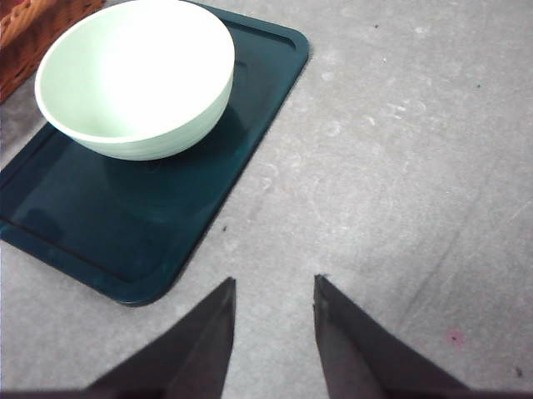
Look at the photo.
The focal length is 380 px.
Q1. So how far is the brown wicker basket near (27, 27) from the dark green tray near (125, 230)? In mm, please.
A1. approx. 175 mm

